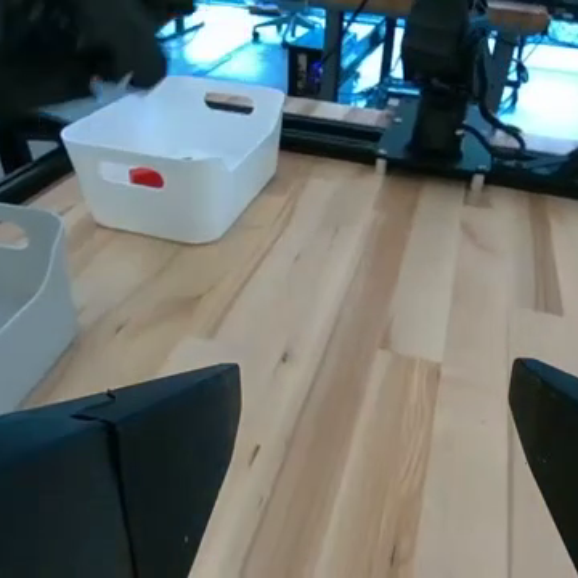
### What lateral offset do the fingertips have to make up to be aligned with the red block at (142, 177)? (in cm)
Left 15.9 cm.

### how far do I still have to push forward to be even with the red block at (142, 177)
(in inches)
Roughly 12.8 in.

